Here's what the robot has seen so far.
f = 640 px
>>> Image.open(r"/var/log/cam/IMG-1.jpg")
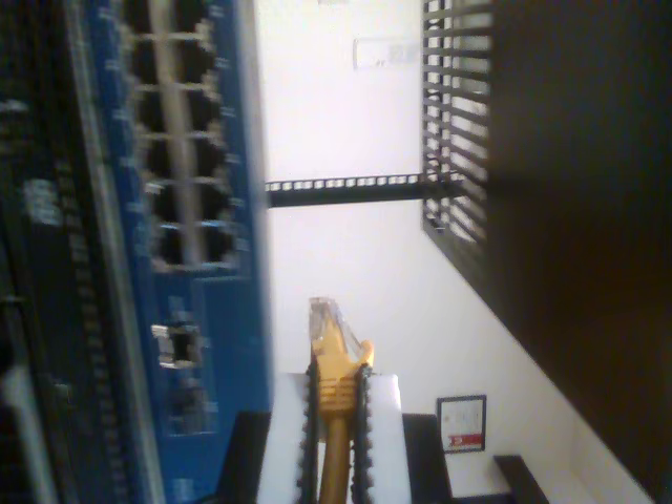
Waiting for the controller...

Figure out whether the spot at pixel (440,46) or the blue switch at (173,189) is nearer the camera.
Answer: The blue switch at (173,189)
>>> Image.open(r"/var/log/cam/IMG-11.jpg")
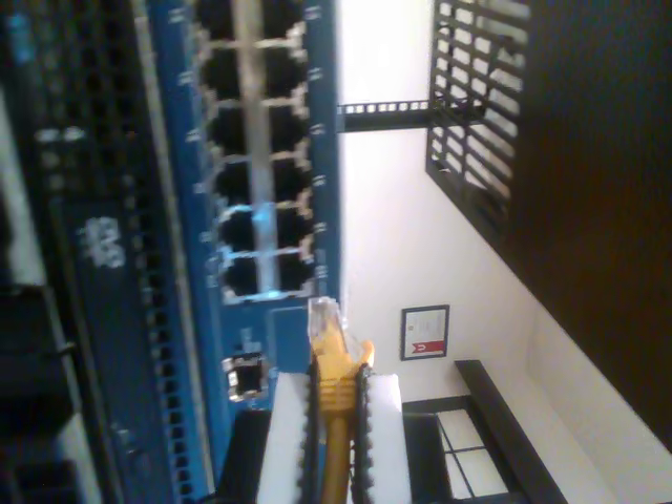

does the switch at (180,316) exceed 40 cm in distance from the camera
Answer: No
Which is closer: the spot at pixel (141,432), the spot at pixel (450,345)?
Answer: The spot at pixel (141,432)
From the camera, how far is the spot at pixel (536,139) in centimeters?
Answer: 39.6 cm
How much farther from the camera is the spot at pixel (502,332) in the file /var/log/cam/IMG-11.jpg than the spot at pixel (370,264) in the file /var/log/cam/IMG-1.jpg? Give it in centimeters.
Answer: 89.3 cm
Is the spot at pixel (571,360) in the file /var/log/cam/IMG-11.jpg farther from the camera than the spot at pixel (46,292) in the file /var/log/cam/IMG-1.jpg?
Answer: Yes
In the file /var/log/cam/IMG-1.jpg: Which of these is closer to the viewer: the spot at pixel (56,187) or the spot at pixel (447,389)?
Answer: The spot at pixel (56,187)
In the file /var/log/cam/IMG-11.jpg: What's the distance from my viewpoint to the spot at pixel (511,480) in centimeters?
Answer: 390.0 cm
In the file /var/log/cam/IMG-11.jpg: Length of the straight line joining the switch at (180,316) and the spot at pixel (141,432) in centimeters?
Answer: 3.8 cm
